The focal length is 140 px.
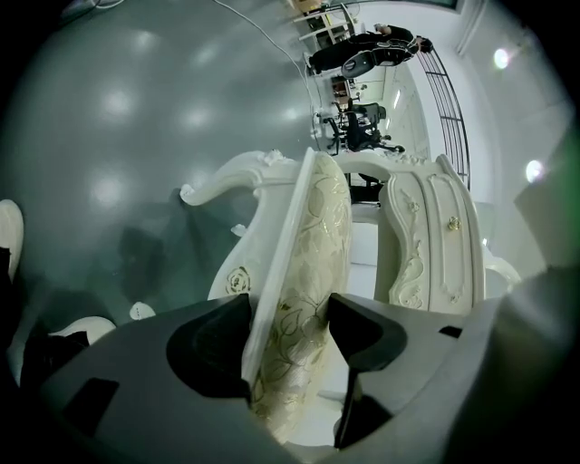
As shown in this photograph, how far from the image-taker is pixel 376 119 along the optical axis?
7.492 feet

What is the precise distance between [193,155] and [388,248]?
832 mm

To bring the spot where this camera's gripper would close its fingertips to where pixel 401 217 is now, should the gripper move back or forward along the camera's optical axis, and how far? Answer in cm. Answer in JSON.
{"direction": "forward", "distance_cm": 16.9}

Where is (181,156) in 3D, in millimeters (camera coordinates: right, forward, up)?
(-325, 325, 222)

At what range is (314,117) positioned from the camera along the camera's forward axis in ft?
4.329

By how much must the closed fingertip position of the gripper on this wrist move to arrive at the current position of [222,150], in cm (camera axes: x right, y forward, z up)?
(-25.9, 34.0, 35.1)

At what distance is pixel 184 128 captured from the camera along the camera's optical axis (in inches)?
12.16

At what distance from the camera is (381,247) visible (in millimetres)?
549

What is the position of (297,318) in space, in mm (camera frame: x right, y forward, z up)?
(6, 83, -60)

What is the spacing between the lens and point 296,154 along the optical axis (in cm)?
99.9

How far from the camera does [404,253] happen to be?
0.849 feet

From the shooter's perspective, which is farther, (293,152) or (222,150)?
(293,152)

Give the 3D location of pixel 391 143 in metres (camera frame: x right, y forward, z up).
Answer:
(1.610, 1.632, 1.336)

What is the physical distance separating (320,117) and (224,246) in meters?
1.925

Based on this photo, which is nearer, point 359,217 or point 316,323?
point 316,323

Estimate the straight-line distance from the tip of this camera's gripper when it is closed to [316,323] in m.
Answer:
0.032

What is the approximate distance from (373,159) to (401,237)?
0.283m

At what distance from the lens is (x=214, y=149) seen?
42.0 cm

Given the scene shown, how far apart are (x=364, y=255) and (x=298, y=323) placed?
2.213 m

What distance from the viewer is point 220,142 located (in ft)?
1.439

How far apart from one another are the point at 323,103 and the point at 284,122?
1678 millimetres

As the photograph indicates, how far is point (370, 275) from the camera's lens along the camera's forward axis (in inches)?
69.52

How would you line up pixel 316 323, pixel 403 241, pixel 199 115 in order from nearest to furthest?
1. pixel 316 323
2. pixel 403 241
3. pixel 199 115

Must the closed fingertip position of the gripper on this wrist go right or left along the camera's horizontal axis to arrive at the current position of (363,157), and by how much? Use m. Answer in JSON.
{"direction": "right", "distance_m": 0.253}

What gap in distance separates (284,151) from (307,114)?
79.3 centimetres

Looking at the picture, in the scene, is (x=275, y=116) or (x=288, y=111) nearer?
(x=275, y=116)

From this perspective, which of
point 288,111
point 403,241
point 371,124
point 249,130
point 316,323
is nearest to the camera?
point 316,323
